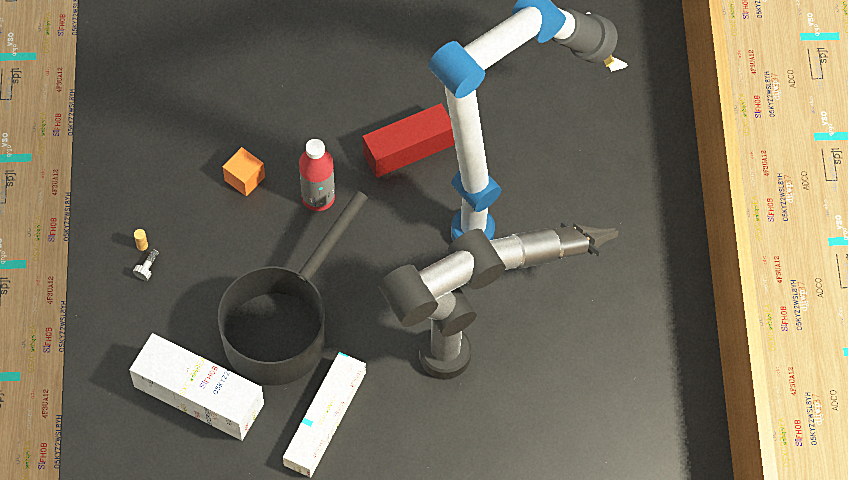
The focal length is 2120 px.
1. Less than 200 centimetres between the lens and the bolt @ column 143, row 269? (Y/N)
N
2. Say the depth of the point at column 247, row 383. Roughly is fine. Say it as you would aloud.
three hundred thirty-four centimetres
3. Please report the distance between the lens and the block @ column 244, row 171. Roughly is fine. Say it as you would aloud.
three hundred fifty-three centimetres
